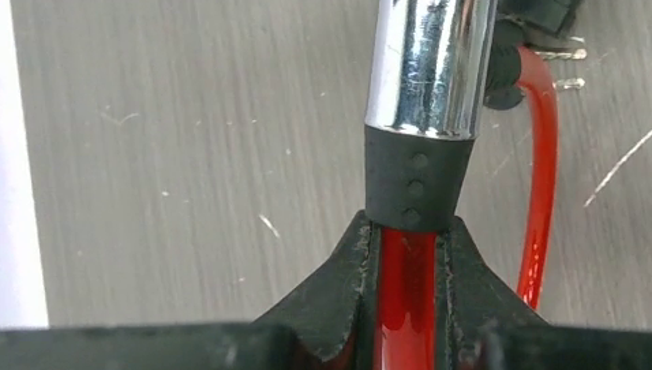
Q1. How far away does the chrome cylindrical lock barrel at (435, 33) sit from the point where this was shot in centimeters? Digits only.
A1. 11.0

Q2. As seen in the photo, which lies farther from the camera: pixel (47, 6) or pixel (411, 123)?
A2. pixel (47, 6)

Q3. Pixel (637, 239) further away than pixel (119, 15)?
A3. No.

